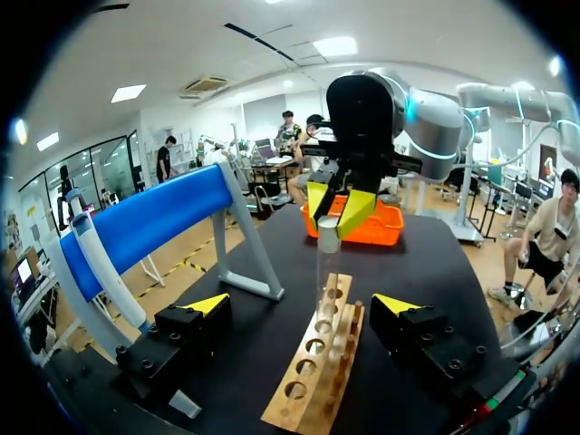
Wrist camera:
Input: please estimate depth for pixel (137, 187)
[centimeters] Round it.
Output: approx. 393 cm
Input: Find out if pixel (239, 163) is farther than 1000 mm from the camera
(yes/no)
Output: yes
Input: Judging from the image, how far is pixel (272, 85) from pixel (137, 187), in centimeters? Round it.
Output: approx. 458 cm
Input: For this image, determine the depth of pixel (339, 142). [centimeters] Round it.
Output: approx. 19 cm
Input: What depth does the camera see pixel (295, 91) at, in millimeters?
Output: approx. 4609 mm
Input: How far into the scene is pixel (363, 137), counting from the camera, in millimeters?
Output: approx. 180 mm
